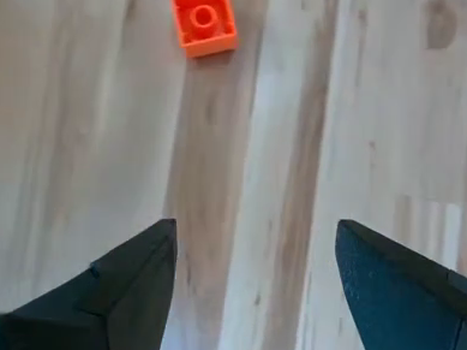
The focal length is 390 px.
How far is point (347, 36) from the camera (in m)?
0.241
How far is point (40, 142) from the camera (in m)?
0.236
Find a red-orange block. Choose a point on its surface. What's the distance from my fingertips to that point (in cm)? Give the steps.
Where the fingertips would meet: at (263, 240), depth ≈ 11.0 cm
Red-orange block: at (204, 17), depth ≈ 22.6 cm
Forward = object depth − fingertip depth = 22.6 − 11.0 = 11.6 cm
Right of the fingertips ≈ -2.3 cm
Down from the fingertips ≈ -10.9 cm
Straight-line distance = √(forward² + right² + down²) = √(11.6² + (-2.3)² + (-10.9)²) = 16.1 cm
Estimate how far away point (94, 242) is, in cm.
23.1
